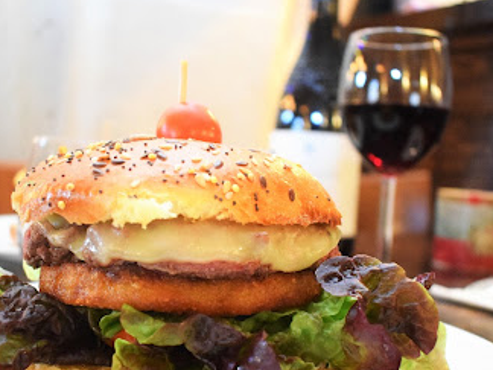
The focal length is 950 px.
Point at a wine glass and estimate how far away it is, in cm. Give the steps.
Pixel: (396, 101)
Opposite edges: (387, 259), (399, 28)
Size in the image = sqrt((399 - 387)**2 + (259 - 28)**2) = 231 px
Real size ~ 15.1 cm
Depth = focal length * real size / size in the image = 950 * 15.1 / 231 = 62.1 cm
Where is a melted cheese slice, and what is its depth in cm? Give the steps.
Pixel: (198, 244)
Opposite edges: (49, 238), (335, 244)
Size in the image = sqrt((335 - 49)**2 + (244 - 238)**2) = 286 px
Real size ~ 11.0 cm
Depth = focal length * real size / size in the image = 950 * 11.0 / 286 = 36.5 cm
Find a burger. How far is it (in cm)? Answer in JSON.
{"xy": [195, 293], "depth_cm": 36.7}
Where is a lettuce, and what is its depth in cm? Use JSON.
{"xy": [222, 352], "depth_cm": 35.0}
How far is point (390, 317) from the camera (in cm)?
36.4
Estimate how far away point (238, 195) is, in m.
0.359
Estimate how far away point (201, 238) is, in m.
0.362
